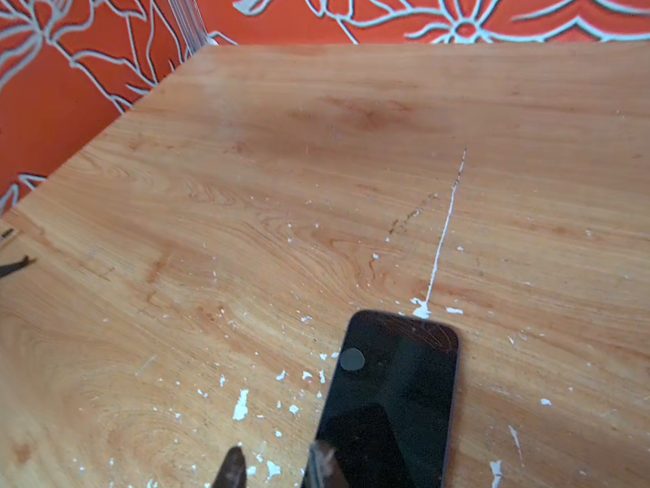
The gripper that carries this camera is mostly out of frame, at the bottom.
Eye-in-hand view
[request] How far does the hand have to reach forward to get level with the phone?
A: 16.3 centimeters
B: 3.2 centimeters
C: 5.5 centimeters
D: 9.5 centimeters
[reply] D
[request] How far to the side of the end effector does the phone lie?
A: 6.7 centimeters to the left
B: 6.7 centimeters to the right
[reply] B
